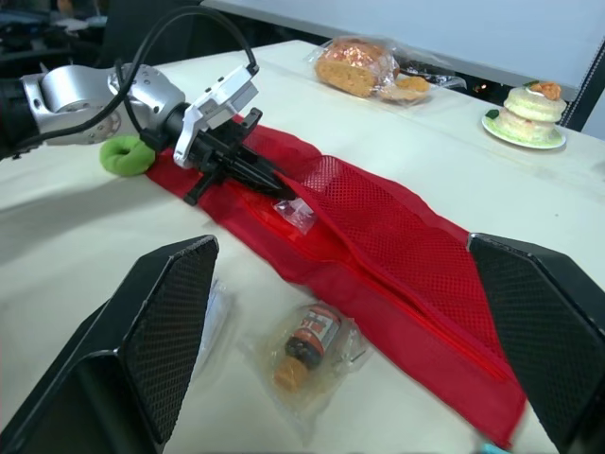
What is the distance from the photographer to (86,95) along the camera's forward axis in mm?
313

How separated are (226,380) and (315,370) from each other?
6.1 centimetres

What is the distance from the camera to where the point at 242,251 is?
34.8 centimetres

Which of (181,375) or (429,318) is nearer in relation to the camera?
(181,375)

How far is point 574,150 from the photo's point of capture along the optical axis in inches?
23.19

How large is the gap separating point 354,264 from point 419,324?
2.90 inches

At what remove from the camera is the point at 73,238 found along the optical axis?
34.7 centimetres

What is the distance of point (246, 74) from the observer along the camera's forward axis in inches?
12.38

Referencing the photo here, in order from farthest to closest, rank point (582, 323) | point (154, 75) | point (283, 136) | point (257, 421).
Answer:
point (283, 136), point (154, 75), point (257, 421), point (582, 323)

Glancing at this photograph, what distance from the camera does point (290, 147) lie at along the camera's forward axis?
47.6 cm

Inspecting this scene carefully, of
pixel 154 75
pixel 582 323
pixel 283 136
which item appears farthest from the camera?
pixel 283 136

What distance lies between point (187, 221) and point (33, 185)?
0.633 feet

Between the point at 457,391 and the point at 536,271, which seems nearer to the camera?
the point at 536,271

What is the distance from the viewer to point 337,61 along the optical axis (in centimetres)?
67.0

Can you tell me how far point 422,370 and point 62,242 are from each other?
1.082 ft

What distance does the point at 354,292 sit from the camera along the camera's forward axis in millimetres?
301

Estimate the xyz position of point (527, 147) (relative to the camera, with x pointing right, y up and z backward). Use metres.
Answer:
(0.354, 0.127, -0.578)

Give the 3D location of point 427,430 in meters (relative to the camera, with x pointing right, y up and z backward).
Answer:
(0.079, -0.129, -0.234)

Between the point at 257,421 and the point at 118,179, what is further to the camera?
the point at 118,179

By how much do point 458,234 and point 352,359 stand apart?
0.18 metres

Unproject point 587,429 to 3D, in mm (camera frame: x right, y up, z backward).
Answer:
(47, -34, -61)

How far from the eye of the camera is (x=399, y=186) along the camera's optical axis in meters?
0.41

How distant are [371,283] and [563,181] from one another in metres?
0.39
